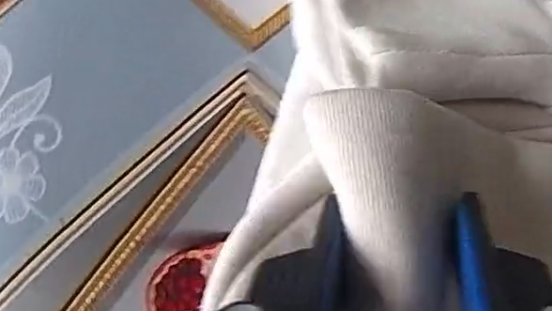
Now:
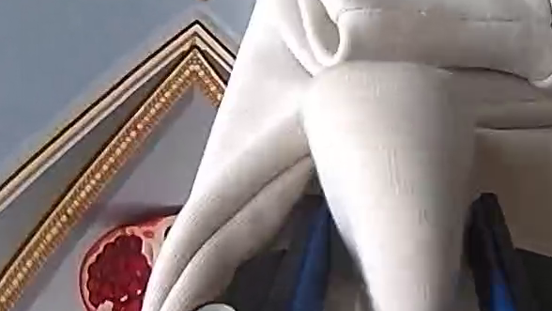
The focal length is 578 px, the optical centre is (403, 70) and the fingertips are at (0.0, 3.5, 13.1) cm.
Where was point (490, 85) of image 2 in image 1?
[509, 113]
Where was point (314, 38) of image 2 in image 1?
[347, 79]
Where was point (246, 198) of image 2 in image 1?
[286, 221]
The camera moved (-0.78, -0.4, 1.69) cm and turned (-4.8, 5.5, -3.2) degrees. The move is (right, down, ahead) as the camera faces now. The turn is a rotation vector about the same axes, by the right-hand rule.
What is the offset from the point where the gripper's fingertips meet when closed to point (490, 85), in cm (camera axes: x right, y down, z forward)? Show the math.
Same point in image 1: (509, 113)
Lens distortion: small
Corrected for the turn = (509, 113) rotated by (4.8, -5.5, 3.2) degrees = (451, 68)
Parallax in x = 451 - 490 = -39 px
Pixels from centre = 451 - 403 = 48 px
Depth = (focal length × move right - pixels from centre × move ahead) / parallax = (578 × (-0.78) - 48 × 1.69) / (-39) = (-450.84 - 81.12) / (-39) = -531.96 / (-39) = 13.6 cm
Right of the camera = (x - centre x) × depth / focal length = (490 - 403) × 13.6 / 578 = 2.0 cm
Down from the camera = (y - centre y) × depth / focal length = (85 - 70) × 13.6 / 578 = 0.4 cm
Offset = (right, down, depth) - fingertips = (2.0, 0.4, 13.6) - (0.0, 3.5, 13.1) = (2.0, -3.1, 0.5) cm
Would the fingertips close on that exact spot? no
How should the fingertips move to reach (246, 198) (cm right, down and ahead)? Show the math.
Same point in image 1: (286, 221)
Lens distortion: small
Corrected for the turn = (286, 221) rotated by (4.8, -5.5, 3.2) degrees = (223, 165)
Parallax in y = 165 - 198 = -33 px
Pixels from centre = 165 - 70 = 95 px
Depth = (focal length × move down - pixels from centre × move ahead) / parallax = (578 × (-0.4) - 95 × 1.69) / (-33) = (-231.2 - 160.55) / (-33) = -391.75 / (-33) = 11.9 cm
Right of the camera ≈ -3.4 cm
Down from the camera ≈ 2.8 cm
Offset = (right, down, depth) - fingertips = (-3.4, 2.8, 11.9) - (0.0, 3.5, 13.1) = (-3.4, -0.7, -1.2) cm
Would the fingertips close on that exact spot? maybe
